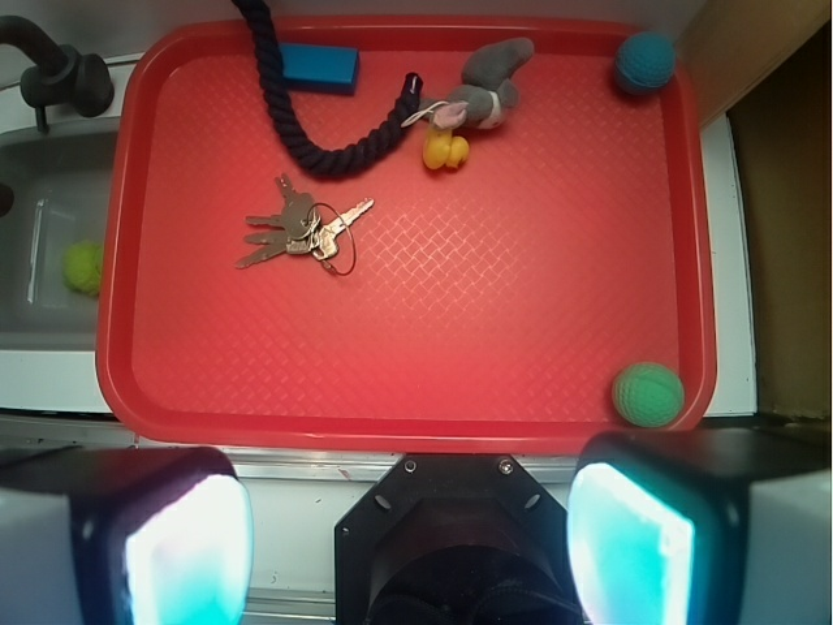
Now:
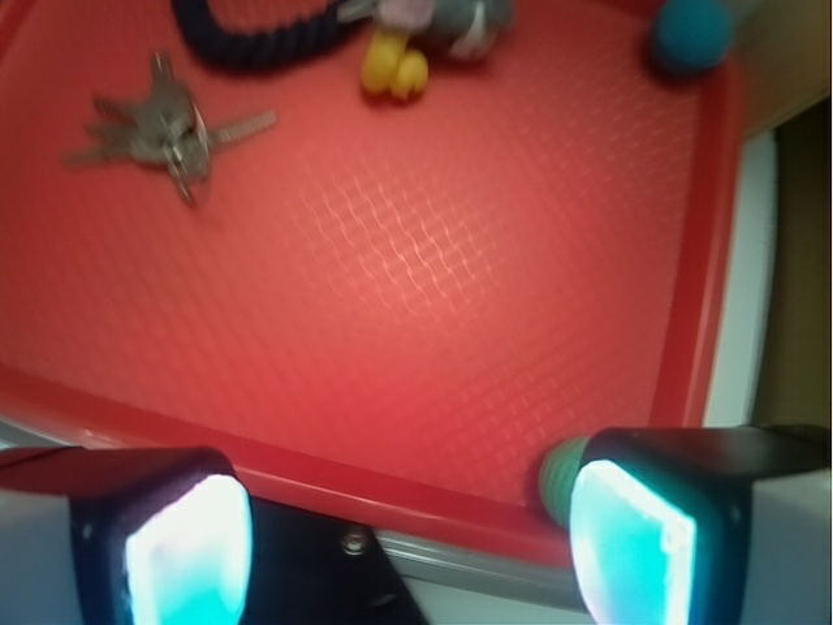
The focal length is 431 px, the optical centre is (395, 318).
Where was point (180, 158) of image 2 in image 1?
[318, 243]
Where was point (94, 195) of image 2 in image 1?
[265, 284]
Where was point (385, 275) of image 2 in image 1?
[474, 289]
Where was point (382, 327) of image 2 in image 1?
[480, 324]
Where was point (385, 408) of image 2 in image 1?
[497, 377]
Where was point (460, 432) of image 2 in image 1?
[550, 382]
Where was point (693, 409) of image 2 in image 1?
[706, 329]
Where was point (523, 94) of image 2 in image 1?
[535, 140]
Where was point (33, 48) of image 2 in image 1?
[181, 189]
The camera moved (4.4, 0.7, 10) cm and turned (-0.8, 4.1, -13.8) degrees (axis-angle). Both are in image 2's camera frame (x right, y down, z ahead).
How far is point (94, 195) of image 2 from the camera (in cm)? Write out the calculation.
Same point in image 1: (265, 284)
Lens distortion: too large to triangulate
Depth by eye ~ 20.6 cm
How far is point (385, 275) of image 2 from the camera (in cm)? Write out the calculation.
Same point in image 1: (474, 289)
Lens distortion: small
Corrected for the turn = (474, 289) rotated by (0.8, -4.1, 13.8) degrees = (448, 299)
Disparity in x = 448 - 385 = 63 px
Pixels from centre = 448 - 395 = 53 px
Depth = (focal length * move right - pixels from centre * move ahead) / disparity = (431 * 4.4 - 53 * 10) / 63 = (1896.4 - 530) / 63 = 1366.4 / 63 = 21.7 cm
